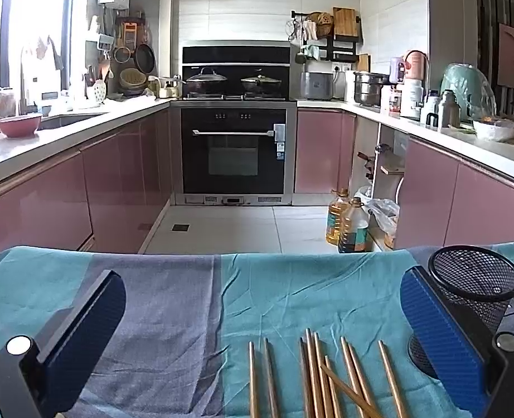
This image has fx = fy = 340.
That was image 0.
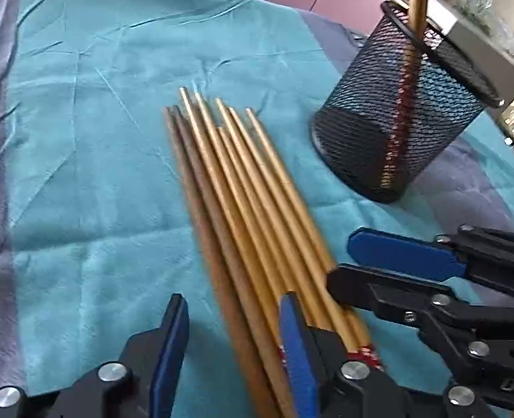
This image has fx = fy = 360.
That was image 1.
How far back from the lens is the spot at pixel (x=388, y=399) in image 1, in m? 0.07 m
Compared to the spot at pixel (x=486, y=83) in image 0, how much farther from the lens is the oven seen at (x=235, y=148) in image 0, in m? 0.99 m
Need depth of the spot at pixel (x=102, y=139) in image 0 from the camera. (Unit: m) 1.19 m
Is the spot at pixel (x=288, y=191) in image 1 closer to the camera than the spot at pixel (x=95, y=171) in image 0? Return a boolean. true
